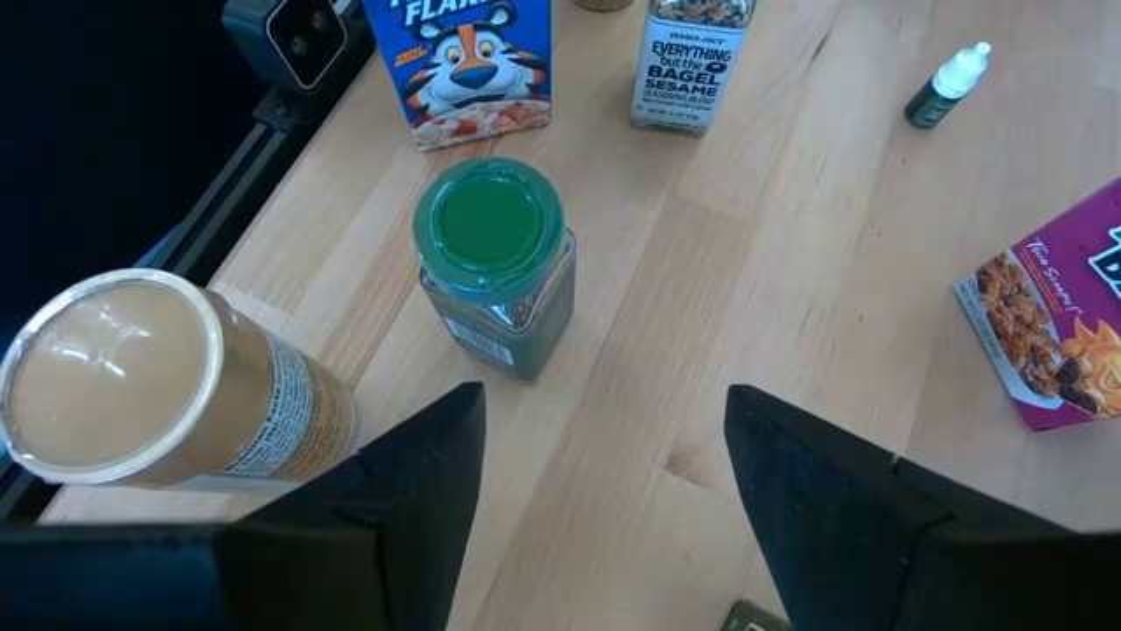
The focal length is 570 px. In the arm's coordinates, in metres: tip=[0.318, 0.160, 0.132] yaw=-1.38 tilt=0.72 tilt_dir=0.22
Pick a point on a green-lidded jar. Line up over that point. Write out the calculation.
Green-lidded jar: at (494, 263)
Going straight down, the gripper lands at: (589, 477)
Error right in the picture ≈ -0.030 m
Error up in the picture ≈ 0.050 m
Picture right, in the arm's axes = (cos(yaw), sin(yaw)) = (cos(-1.38), sin(-1.38)) = (0.190, -0.982)
Picture up, in the arm's axes = (-sin(yaw), cos(yaw)) = (0.982, 0.190)
Move = error right × picture right + error up × picture up = -0.030 × (0.190, -0.982) + 0.050 × (0.982, 0.190) = (0.043, 0.039) m
Target = tip + move = (0.318, 0.160) + (0.043, 0.039) = (0.361, 0.199) m
Length of the move = √(0.043² + 0.039²) = 0.058 m
Already lined up (within 0.02 m)? 0.058 ≥ 0.02, so no
